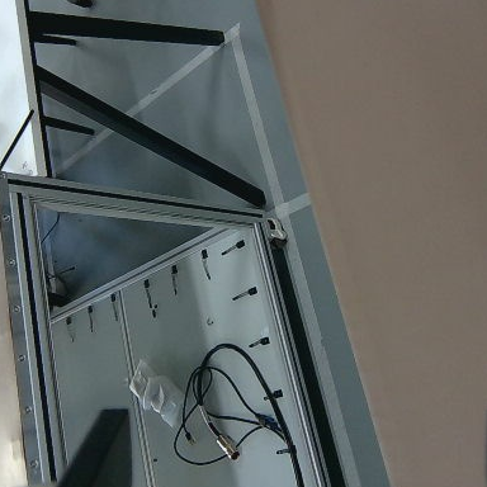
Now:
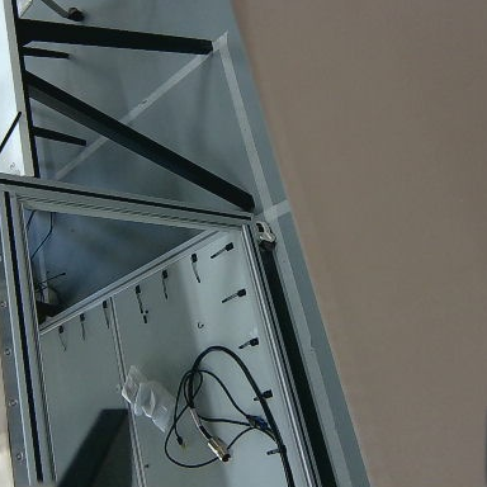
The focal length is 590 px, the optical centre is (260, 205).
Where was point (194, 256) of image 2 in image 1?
[204, 253]
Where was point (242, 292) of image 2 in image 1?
[253, 290]
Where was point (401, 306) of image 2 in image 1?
[436, 340]
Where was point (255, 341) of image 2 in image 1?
[266, 340]
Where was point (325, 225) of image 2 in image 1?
[356, 251]
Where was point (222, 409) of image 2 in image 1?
[232, 406]
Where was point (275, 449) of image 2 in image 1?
[285, 449]
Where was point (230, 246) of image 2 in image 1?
[241, 244]
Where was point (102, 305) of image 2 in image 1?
[110, 297]
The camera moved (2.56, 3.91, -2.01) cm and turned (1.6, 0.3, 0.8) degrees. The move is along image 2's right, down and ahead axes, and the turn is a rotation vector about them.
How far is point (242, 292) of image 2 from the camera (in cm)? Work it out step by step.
Same point in image 1: (253, 290)
Lens distortion: small
Corrected for the turn = (253, 290) rotated by (-1.6, -0.3, -0.8) degrees = (251, 307)
Disparity in y = 307 - 292 = 15 px
Pixels from centre = 307 - 205 = 102 px
Depth = (focal length * move down - pixels from centre * move ahead) / disparity = (590 * 3.91 - 102 * (-2.01)) / 15 = (2306.9 - (-205.02)) / 15 = 2511.92 / 15 = 167.5 cm
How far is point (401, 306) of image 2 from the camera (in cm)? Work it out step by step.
Same point in image 1: (436, 340)
Lens distortion: small
Corrected for the turn = (436, 340) rotated by (-1.6, -0.3, -0.8) degrees = (436, 355)
Disparity in y = 355 - 306 = 49 px
Pixels from centre = 355 - 205 = 150 px
Depth = (focal length * move down - pixels from centre * move ahead) / disparity = (590 * 3.91 - 150 * (-2.01)) / 49 = (2306.9 - (-301.5)) / 49 = 2608.4 / 49 = 53.2 cm
